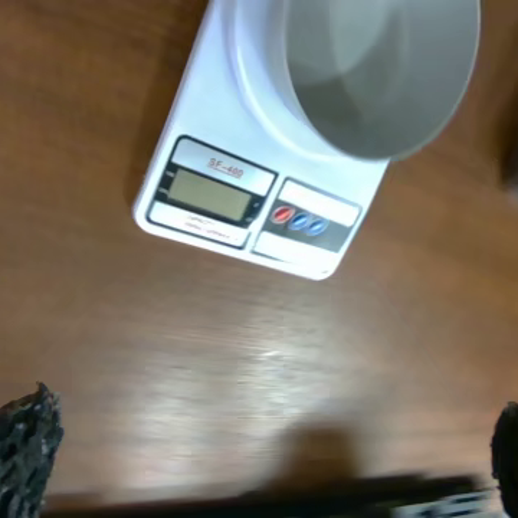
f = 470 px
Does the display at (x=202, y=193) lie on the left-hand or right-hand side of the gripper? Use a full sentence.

To bring the tool in line with the display at (x=202, y=193), nudge it left.

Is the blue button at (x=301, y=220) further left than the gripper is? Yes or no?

No

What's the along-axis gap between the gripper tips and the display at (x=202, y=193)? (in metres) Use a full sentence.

Measured along the approach axis, the fingertips are short of the display at (x=202, y=193) by 0.198 metres.

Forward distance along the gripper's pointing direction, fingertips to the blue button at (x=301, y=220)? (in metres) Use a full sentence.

Counting only the direction the gripper points, the blue button at (x=301, y=220) is ahead of the jaw tips by 0.226 metres.

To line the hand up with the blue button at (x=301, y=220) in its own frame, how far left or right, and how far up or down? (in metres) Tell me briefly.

Move 0.012 metres right and 0.044 metres down.

